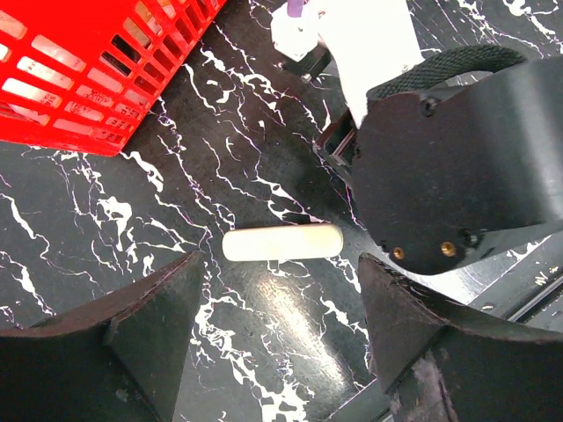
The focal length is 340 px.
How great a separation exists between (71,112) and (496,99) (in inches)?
10.84

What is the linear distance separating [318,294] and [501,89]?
0.28 meters

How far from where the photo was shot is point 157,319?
97 millimetres

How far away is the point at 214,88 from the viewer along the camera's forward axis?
0.35m

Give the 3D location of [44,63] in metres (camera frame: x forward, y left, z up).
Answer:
(0.205, 0.144, 0.091)

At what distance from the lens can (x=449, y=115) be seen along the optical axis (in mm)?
84

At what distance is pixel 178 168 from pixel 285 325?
19.0cm

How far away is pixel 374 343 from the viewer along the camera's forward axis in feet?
0.40

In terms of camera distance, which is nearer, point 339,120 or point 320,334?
point 339,120

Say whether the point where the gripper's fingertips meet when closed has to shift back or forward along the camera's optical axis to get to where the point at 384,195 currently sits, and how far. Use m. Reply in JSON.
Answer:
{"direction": "back", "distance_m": 0.036}

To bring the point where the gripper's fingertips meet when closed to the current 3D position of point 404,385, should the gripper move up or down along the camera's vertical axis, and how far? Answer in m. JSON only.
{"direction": "down", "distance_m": 0.028}

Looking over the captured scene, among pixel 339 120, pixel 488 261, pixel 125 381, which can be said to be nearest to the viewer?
pixel 125 381

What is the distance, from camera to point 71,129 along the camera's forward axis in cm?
26.6

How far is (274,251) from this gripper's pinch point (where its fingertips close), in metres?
0.14

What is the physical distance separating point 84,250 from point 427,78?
35.8 cm

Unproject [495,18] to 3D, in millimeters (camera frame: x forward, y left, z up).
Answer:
(323, -203, 187)

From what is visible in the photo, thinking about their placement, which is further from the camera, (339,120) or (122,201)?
(122,201)

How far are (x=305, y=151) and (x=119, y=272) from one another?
227 millimetres

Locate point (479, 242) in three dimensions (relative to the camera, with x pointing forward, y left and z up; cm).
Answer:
(9.1, -5.3, -0.7)

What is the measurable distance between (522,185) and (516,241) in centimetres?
4.2

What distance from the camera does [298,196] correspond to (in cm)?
33.5

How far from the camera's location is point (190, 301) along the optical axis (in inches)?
5.20

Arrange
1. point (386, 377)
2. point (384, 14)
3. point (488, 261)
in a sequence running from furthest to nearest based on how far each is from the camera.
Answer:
point (488, 261) > point (384, 14) > point (386, 377)

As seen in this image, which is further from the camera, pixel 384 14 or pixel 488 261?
pixel 488 261

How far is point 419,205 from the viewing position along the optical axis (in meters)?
0.10

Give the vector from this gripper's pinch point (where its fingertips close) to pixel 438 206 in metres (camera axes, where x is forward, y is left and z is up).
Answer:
(-0.055, -0.045, 0.022)

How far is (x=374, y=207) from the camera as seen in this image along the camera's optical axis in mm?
120
